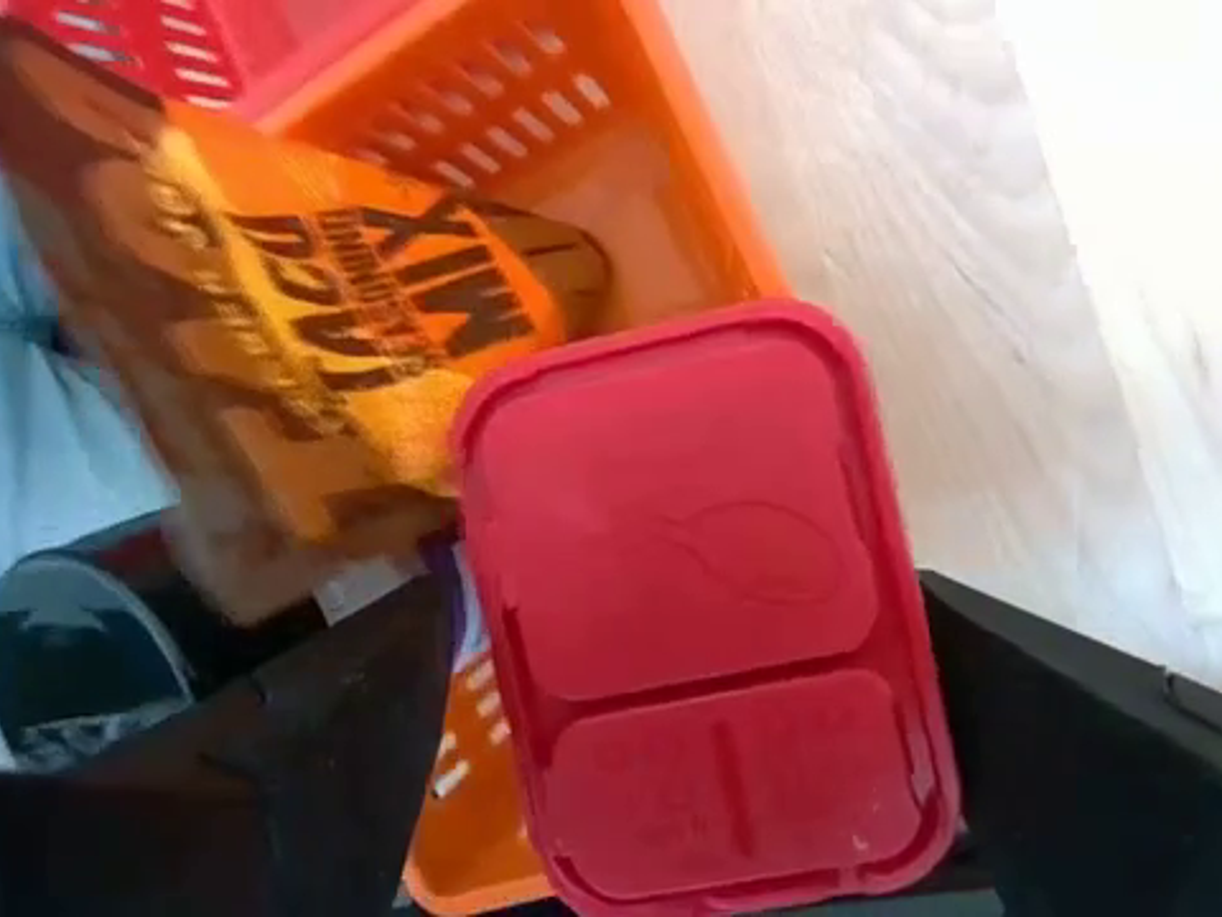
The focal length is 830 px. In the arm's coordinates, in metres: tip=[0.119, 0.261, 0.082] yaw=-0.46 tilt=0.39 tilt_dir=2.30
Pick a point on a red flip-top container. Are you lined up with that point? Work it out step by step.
Red flip-top container: at (686, 533)
Spot straight below the gripper: (670, 602)
Gap right in the picture: about 0.008 m
Gap up in the picture: about 0.017 m
Picture right, in the arm's axes = (cos(yaw), sin(yaw)) = (cos(-0.46), sin(-0.46)) = (0.896, -0.444)
Picture up, in the arm's axes = (-sin(yaw), cos(yaw)) = (0.444, 0.896)
Move = gap right * picture right + gap up * picture up = 0.008 * (0.896, -0.444) + 0.017 * (0.444, 0.896) = (0.015, 0.012) m
Target = tip + move = (0.119, 0.261) + (0.015, 0.012) = (0.134, 0.273) m
Length of the move = sqrt(0.015^2 + 0.012^2) = 0.019 m
Lined up (within 0.02 m)? 0.019 < 0.02, so yes
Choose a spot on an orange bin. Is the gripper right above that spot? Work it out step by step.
Orange bin: at (523, 100)
Spot straight below the gripper: (670, 602)
Gap right in the picture: about -0.052 m
Gap up in the picture: about 0.077 m
Picture right, in the arm's axes = (cos(yaw), sin(yaw)) = (cos(-0.46), sin(-0.46)) = (0.896, -0.444)
Picture up, in the arm's axes = (-sin(yaw), cos(yaw)) = (0.444, 0.896)
Move = gap right * picture right + gap up * picture up = -0.052 * (0.896, -0.444) + 0.077 * (0.444, 0.896) = (-0.012, 0.092) m
Target = tip + move = (0.119, 0.261) + (-0.012, 0.092) = (0.107, 0.353) m
Length of the move = sqrt((-0.012)^2 + 0.092^2) = 0.093 m
Lined up (within 0.02 m)? 0.093 >= 0.02, so no
